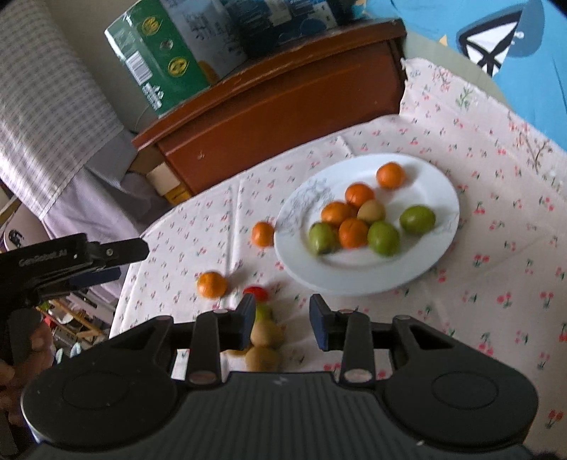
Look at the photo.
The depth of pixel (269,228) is 29.9cm.
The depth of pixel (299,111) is 38.6cm.
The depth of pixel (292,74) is 33.8cm.
